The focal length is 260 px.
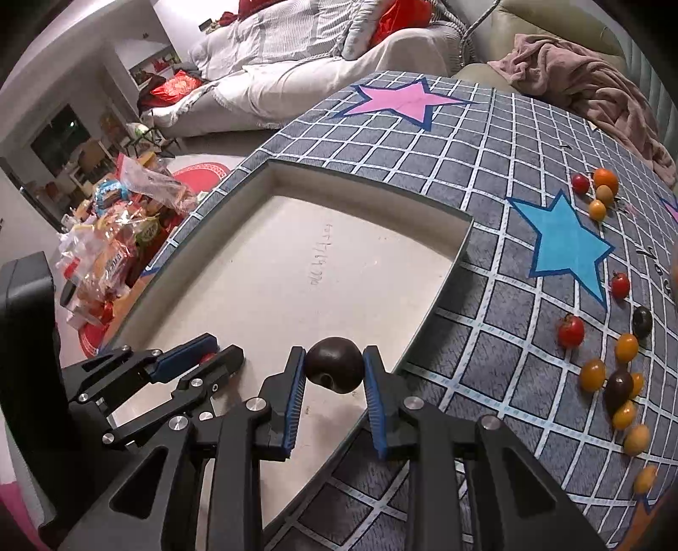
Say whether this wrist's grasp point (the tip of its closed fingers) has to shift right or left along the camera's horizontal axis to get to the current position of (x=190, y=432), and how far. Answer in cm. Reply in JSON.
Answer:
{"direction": "left", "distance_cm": 4.4}

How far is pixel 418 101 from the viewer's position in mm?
317

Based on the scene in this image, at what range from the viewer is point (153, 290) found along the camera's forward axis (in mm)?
199

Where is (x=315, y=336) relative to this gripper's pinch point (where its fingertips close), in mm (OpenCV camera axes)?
(-12, -6, 41)

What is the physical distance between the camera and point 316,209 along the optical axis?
0.752 ft

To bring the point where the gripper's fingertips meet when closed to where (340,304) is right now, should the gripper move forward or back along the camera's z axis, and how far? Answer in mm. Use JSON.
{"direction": "forward", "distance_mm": 48}

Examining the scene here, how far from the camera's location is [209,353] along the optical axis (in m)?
0.172

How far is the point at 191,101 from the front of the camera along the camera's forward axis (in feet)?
4.412

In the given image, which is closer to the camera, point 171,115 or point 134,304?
point 134,304

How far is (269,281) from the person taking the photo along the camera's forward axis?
7.94 inches

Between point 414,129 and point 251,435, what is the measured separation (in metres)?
0.346

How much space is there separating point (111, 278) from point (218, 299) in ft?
1.566

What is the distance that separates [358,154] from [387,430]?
0.278 meters

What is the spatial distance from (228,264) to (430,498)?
8.94 inches

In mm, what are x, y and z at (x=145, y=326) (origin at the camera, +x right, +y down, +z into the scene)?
(-179, 35, 201)

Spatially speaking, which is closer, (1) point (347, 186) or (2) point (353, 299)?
(2) point (353, 299)

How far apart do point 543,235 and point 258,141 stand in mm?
1741

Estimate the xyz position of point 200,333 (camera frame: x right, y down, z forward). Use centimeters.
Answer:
(-10.9, 3.6, 19.4)

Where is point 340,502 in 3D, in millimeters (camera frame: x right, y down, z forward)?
(5, 126, 117)

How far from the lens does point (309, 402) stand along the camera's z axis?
15.0 cm

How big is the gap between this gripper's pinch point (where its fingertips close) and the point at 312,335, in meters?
0.045

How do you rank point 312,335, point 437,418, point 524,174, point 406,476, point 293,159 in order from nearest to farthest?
1. point 437,418
2. point 406,476
3. point 312,335
4. point 524,174
5. point 293,159

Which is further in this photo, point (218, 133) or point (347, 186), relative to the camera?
point (218, 133)

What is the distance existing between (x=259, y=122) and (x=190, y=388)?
1.496 m

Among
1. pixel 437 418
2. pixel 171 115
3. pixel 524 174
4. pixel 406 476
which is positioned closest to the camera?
pixel 437 418

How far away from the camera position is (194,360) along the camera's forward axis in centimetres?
15.9

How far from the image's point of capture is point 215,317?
0.649 ft
